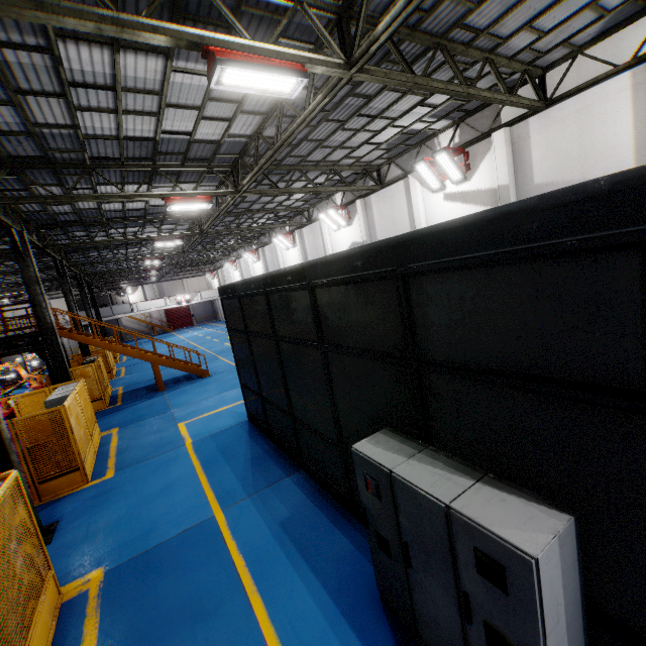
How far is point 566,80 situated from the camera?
949 cm

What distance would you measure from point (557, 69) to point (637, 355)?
12.0m

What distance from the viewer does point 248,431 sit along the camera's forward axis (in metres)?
10.0

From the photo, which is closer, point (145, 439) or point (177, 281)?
point (145, 439)

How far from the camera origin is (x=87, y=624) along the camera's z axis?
4.68 meters

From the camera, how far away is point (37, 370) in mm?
33469

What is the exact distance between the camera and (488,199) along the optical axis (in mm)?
12172

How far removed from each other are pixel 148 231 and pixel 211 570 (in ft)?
69.6

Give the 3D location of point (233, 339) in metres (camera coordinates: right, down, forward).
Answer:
(-2.84, 0.53, 10.26)

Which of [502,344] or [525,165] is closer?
[502,344]

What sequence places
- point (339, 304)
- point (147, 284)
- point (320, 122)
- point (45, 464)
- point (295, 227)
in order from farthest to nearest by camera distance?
point (147, 284) > point (295, 227) > point (320, 122) > point (45, 464) > point (339, 304)

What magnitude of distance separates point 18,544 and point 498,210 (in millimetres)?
7014

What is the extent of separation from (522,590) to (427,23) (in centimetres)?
969

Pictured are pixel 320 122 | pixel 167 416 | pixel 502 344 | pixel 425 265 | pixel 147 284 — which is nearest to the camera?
pixel 502 344

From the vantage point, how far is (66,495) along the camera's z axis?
832 cm

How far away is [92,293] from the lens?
107ft

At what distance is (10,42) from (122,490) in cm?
934

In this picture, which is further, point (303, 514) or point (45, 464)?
point (45, 464)

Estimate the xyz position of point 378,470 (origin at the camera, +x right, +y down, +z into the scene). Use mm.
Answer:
(596, 1603, 3502)

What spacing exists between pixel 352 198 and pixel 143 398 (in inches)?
610

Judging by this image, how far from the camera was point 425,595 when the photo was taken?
3289 mm

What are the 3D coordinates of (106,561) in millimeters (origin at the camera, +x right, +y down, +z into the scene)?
(-3888, 4287, 5801)

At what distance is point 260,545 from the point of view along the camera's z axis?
5504 millimetres
